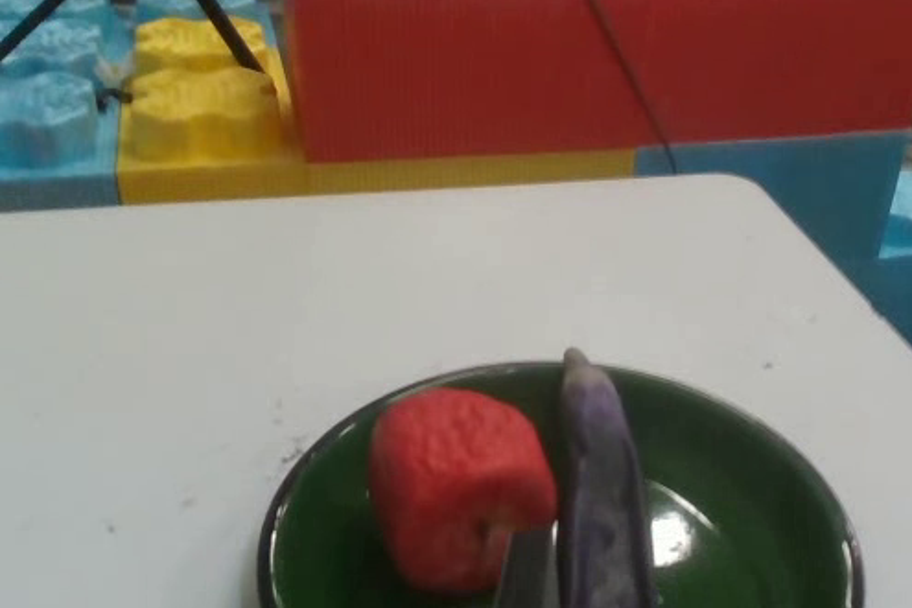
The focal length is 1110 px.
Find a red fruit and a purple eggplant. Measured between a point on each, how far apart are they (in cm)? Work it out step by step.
Red fruit: pixel (461, 478), depth ~ 39.5 cm
Purple eggplant: pixel (603, 533), depth ~ 41.1 cm
Offset across the image ~ 5.5 cm
Depth offset = 41.1 - 39.5 = 1.6 cm
Total distance = sqrt(offset across the image**2 + depth offset**2) = sqrt(5.5**2 + 1.6**2) = 5.7 cm
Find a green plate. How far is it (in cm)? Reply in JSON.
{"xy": [760, 583], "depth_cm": 43.9}
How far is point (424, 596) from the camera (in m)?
0.425
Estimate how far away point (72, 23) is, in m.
1.102
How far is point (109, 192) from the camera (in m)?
0.929
